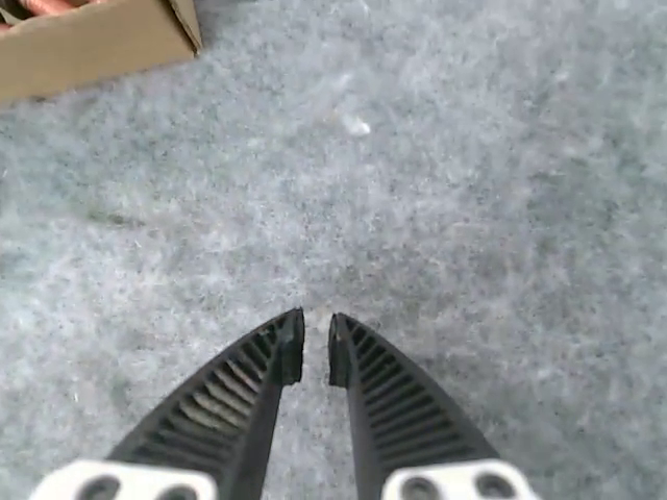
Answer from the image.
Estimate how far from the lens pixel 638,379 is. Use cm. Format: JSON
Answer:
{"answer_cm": 12.4}
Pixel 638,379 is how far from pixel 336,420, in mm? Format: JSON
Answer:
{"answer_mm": 81}
